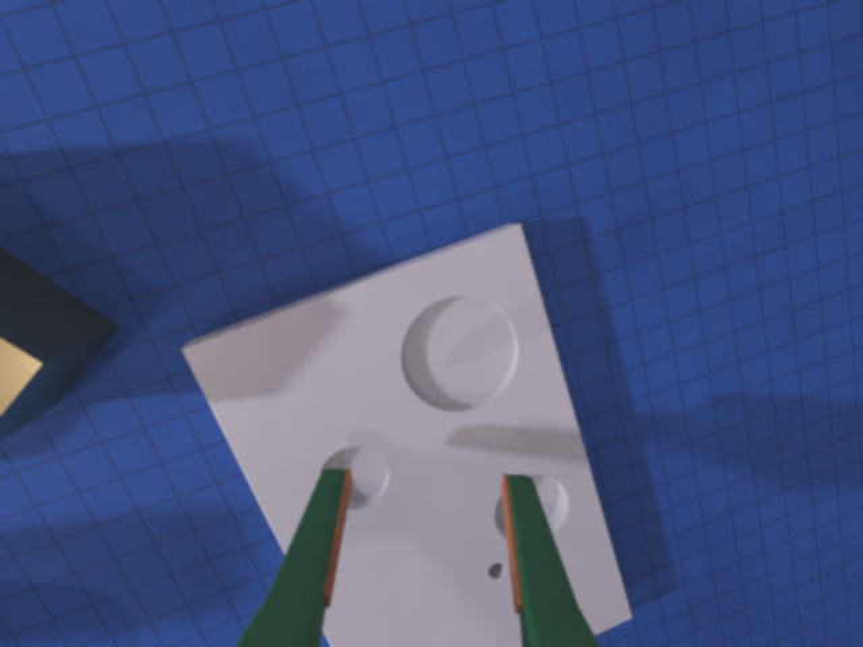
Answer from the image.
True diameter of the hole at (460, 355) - 0.04m
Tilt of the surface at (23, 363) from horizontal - 1 degree
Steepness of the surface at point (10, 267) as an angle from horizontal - 90 degrees
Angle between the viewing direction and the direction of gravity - 16 degrees
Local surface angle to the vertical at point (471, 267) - 90 degrees
